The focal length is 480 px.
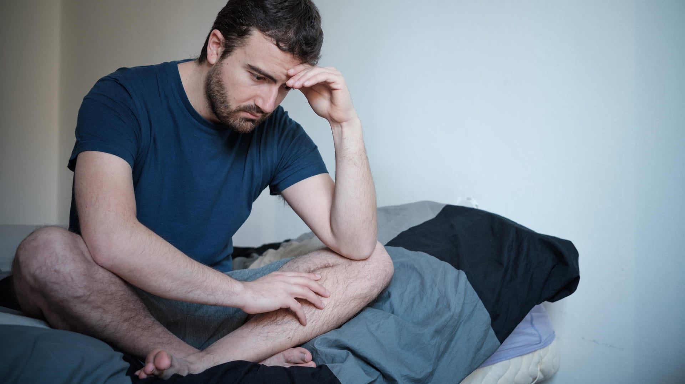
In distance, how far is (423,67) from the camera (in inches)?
73.8

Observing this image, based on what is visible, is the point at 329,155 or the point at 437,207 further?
the point at 329,155

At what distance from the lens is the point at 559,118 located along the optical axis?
1512 mm

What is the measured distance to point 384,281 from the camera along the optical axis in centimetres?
114

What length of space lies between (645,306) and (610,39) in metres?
0.78

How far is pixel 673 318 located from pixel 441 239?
2.13ft

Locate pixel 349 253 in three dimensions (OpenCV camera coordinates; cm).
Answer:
(2, 15, 116)

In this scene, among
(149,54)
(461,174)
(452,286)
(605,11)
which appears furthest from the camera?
(149,54)

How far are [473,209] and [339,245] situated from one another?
56 centimetres

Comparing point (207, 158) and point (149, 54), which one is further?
point (149, 54)

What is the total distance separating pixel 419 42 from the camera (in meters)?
1.88

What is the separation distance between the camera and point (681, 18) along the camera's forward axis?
1277mm

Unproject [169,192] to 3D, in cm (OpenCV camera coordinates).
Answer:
(-42, 0, 115)

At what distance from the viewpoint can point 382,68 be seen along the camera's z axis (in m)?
2.03

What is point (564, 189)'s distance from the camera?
1.51m

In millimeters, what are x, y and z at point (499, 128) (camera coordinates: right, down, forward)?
(547, -221, 1656)

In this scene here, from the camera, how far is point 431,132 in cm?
185

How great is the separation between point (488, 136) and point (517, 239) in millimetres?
485

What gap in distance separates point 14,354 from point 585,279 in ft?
4.78

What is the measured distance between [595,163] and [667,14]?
0.44 metres

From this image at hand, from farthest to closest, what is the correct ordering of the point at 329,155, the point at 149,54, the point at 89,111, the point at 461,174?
the point at 149,54 → the point at 329,155 → the point at 461,174 → the point at 89,111

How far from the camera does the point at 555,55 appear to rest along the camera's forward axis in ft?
4.98
